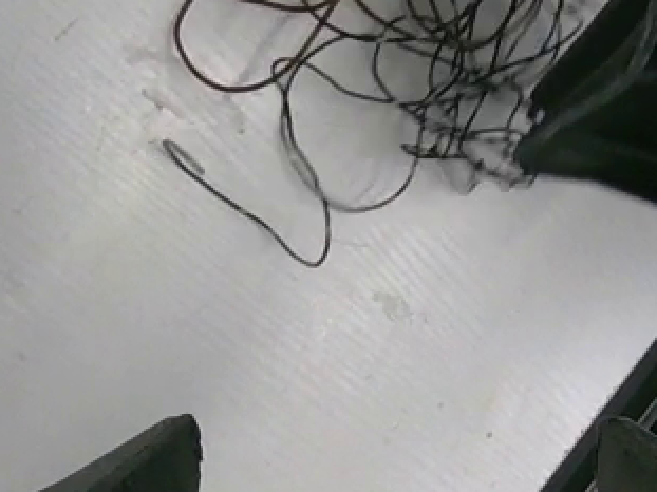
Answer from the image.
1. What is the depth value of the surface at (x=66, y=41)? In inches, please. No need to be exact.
roughly 11 inches
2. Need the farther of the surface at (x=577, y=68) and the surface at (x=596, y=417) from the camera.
the surface at (x=596, y=417)
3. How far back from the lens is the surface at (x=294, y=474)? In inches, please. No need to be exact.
roughly 13 inches
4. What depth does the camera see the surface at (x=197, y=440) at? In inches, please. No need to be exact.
roughly 6 inches
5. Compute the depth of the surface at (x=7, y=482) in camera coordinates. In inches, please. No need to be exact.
roughly 11 inches
